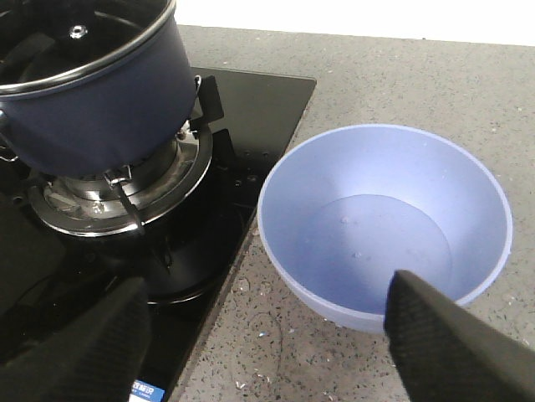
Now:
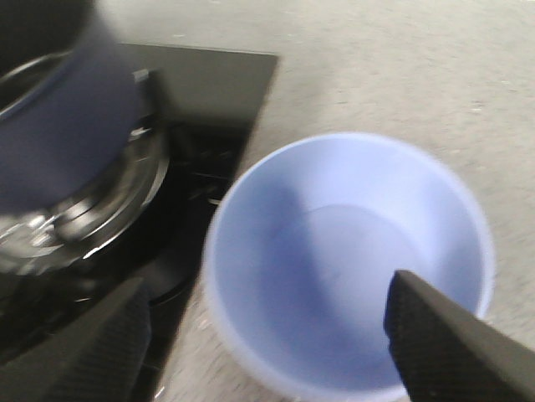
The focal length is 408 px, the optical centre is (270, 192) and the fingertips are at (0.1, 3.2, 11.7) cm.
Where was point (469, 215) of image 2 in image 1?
[498, 197]
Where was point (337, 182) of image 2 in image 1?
[368, 172]
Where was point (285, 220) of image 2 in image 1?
[320, 204]
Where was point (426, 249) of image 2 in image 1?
[449, 234]
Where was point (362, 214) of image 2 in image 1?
[390, 202]
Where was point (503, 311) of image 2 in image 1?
[523, 292]
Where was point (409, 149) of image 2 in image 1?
[439, 138]
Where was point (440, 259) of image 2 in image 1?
[462, 243]
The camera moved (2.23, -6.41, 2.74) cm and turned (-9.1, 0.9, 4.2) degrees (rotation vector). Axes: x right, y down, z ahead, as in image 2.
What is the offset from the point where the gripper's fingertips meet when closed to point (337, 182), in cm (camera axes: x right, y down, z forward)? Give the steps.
Match in image 1: (368, 172)
Lens distortion: small
Corrected for the turn = (368, 172) rotated by (9.1, -0.9, -4.2) degrees = (359, 99)
Disparity in y = 99 − 182 = -83 px
Pixels from centre = 99 − 192 = -93 px
Depth = (focal length × move down − pixels from centre × move ahead) ÷ disparity = (408 × (-6.41) − (-93) × 2.74) ÷ (-83) = (-2615.28 − (-254.82)) ÷ (-83) = -2360.46 ÷ (-83) = 28.4 cm
Right of the camera = (x − centre x) × depth ÷ focal length = (337 − 270) × 28.4 ÷ 408 = 4.7 cm
Down from the camera = (y − centre y) × depth ÷ focal length = (182 − 192) × 28.4 ÷ 408 = -0.7 cm
Offset = (right, down, depth) − fingertips = (4.7, -0.7, 28.4) − (0.1, 3.2, 11.7) = (4.6, -3.9, 16.7) cm
Would closing now pinch that exact spot? no
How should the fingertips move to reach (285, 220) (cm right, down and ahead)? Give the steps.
Match in image 1: (320, 204)
Lens distortion: small
Corrected for the turn = (320, 204) rotated by (9.1, -0.9, -4.2) degrees = (312, 135)
Disparity in y = 135 − 220 = -85 px
Pixels from centre = 135 − 192 = -57 px
Depth = (focal length × move down − pixels from centre × move ahead) ÷ disparity = (408 × (-6.41) − (-57) × 2.74) ÷ (-85) = (-2615.28 − (-156.18)) ÷ (-85) = -2459.1 ÷ (-85) = 28.9 cm
Right of the camera = (x − centre x) × depth ÷ focal length = (285 − 270) × 28.9 ÷ 408 = 1.1 cm
Down from the camera = (y − centre y) × depth ÷ focal length = (220 − 192) × 28.9 ÷ 408 = 2.0 cm
Offset = (right, down, depth) − fingertips = (1.1, 2.0, 28.9) − (0.1, 3.2, 11.7) = (1.0, -1.2, 17.2) cm
Would closing now pinch that exact spot? no
